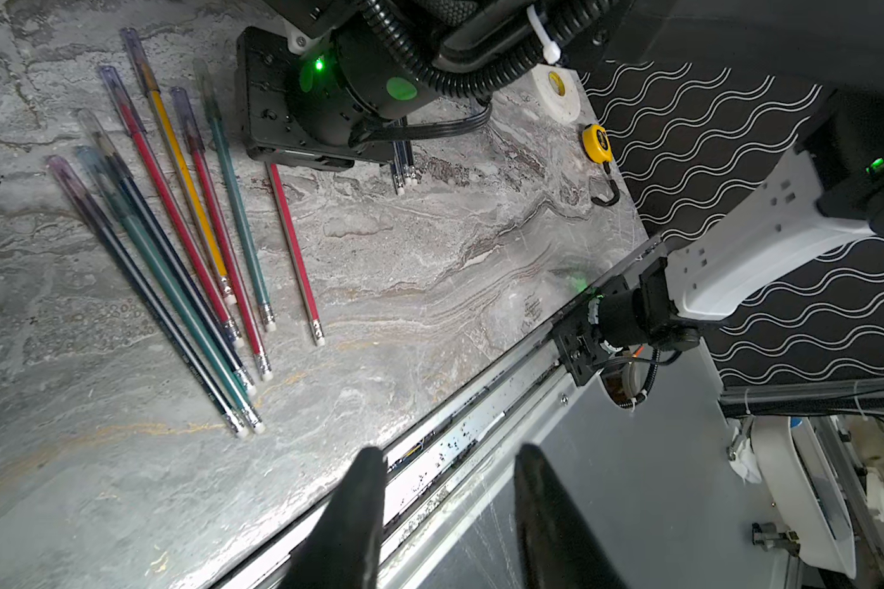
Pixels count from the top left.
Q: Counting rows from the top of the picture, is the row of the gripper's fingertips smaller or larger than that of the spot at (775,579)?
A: Smaller.
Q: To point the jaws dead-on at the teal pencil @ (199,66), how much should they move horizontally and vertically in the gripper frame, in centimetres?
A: 19.3 cm to the left / 4.7 cm up.
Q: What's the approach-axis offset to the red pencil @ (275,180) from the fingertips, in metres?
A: 0.250 m.
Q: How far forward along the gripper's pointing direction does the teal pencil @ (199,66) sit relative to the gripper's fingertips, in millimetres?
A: 280 mm.
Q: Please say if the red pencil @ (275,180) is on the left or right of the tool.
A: Left.
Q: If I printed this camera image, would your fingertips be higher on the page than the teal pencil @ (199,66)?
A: No.
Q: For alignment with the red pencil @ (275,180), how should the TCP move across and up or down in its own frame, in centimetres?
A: 13.8 cm to the left / 2.7 cm down.
